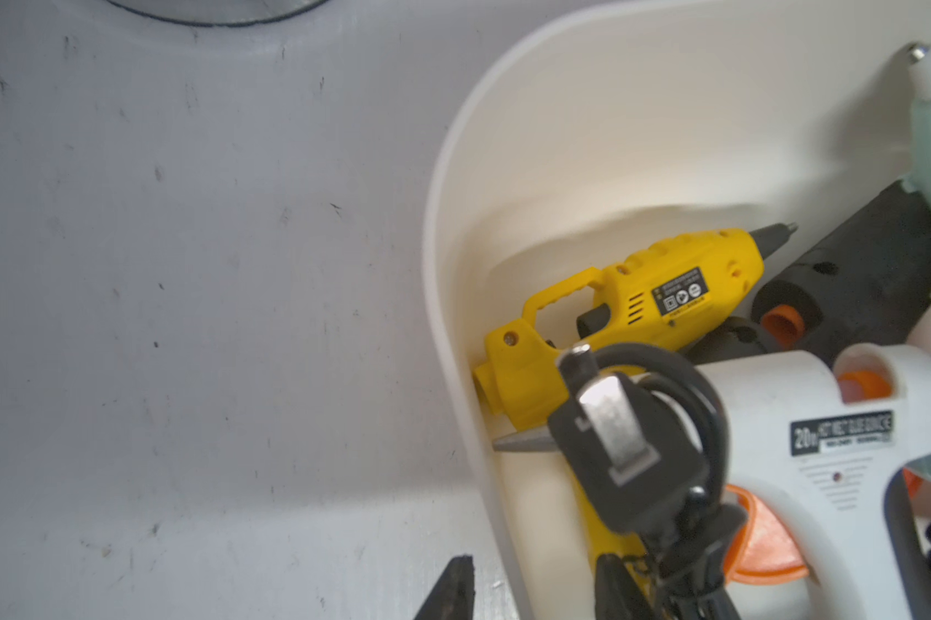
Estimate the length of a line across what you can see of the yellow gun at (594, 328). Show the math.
Physical span ≈ 11.8 cm
Edges: (481, 391), (783, 224)
Span in the image = sqrt((783 - 481)^2 + (391 - 224)^2) = 345 px
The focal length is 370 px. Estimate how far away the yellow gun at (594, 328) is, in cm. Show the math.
Depth = focal length * physical span / span in the image = 370 * 11.8 / 345 = 12.7 cm
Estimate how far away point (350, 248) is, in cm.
14.5
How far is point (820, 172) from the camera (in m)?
0.137
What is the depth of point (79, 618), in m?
0.124
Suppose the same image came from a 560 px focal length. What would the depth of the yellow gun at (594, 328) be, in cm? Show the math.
Depth = focal length * physical span / span in the image = 560 * 11.8 / 345 = 19.2 cm
